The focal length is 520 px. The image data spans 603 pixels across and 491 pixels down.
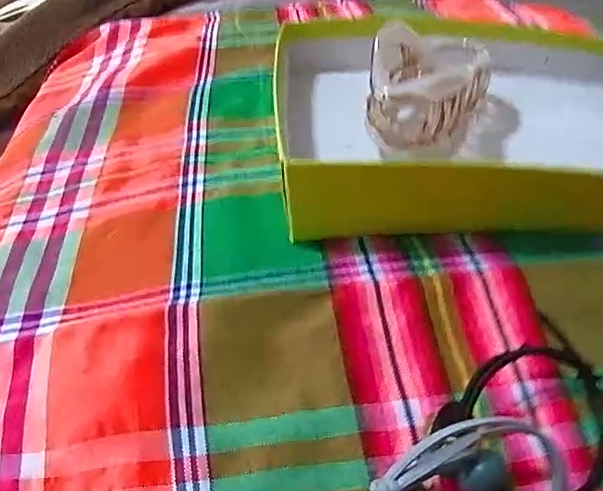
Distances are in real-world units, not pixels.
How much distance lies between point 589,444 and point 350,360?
0.248 ft

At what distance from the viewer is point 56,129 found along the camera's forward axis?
10.51 inches

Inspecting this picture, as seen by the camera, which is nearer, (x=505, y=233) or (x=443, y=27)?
(x=505, y=233)

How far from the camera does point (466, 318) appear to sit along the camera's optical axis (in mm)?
157

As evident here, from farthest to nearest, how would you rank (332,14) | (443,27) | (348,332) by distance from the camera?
(332,14) > (443,27) > (348,332)

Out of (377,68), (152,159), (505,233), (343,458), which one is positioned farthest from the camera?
(152,159)

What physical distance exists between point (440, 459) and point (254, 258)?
0.097 m

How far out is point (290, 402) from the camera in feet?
0.456

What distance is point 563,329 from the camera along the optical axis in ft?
0.496

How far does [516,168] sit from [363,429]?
0.324 ft

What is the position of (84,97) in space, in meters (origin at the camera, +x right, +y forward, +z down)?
(-0.131, 0.289, -0.097)

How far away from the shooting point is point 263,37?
328mm

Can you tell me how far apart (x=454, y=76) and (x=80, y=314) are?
166 millimetres

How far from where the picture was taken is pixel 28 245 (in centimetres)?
20.1

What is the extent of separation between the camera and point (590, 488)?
11.3 cm

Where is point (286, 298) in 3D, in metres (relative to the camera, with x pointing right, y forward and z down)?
(-0.005, 0.165, 0.017)

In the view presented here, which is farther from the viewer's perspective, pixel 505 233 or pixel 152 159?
pixel 152 159

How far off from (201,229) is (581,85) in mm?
244

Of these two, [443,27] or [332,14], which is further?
[332,14]

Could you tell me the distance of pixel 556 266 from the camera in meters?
0.170

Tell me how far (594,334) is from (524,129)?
0.408 ft

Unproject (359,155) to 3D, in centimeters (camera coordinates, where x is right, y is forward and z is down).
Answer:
(2.4, 22.1, -3.9)

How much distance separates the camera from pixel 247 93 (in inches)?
10.73
